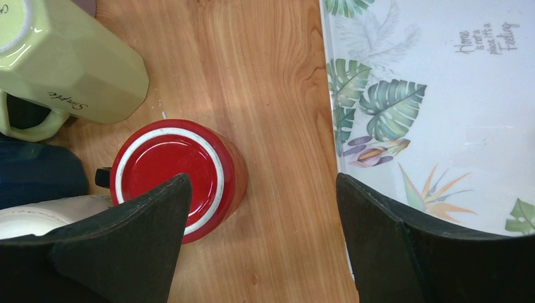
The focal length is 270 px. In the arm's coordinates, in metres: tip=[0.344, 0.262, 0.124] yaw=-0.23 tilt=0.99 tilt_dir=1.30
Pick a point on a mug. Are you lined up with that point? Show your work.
Mug: pixel (73, 71)
Where the gripper would land, going straight down: (253, 181)
Gap right in the image ≈ -0.119 m
Gap up in the image ≈ 0.073 m
Image right, in the arm's axes = (cos(yaw), sin(yaw)) = (cos(-0.23), sin(-0.23)) = (0.974, -0.228)
Image up, in the arm's axes = (-sin(yaw), cos(yaw)) = (0.228, 0.974)
Move = gap right * image right + gap up * image up = -0.119 * (0.974, -0.228) + 0.073 * (0.228, 0.974) = (-0.099, 0.098) m
New position = tip + move = (0.344, 0.262) + (-0.099, 0.098) = (0.245, 0.360) m
Length of the move = sqrt((-0.099)^2 + 0.098^2) = 0.139 m
Lined up (within 0.02 m)? 0.139 >= 0.02, so no
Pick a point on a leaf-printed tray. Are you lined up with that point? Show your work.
Leaf-printed tray: pixel (431, 62)
Where the gripper would land, going straight down: (253, 181)
Gap right in the image ≈ 0.170 m
Gap up in the image ≈ 0.111 m
Image right, in the arm's axes = (cos(yaw), sin(yaw)) = (cos(-0.23), sin(-0.23)) = (0.974, -0.228)
Image up, in the arm's axes = (-sin(yaw), cos(yaw)) = (0.228, 0.974)
Move = gap right * image right + gap up * image up = 0.170 * (0.974, -0.228) + 0.111 * (0.228, 0.974) = (0.191, 0.069) m
New position = tip + move = (0.344, 0.262) + (0.191, 0.069) = (0.535, 0.331) m
Length of the move = sqrt(0.191^2 + 0.069^2) = 0.203 m
Lined up (within 0.02 m)? 0.203 >= 0.02, so no
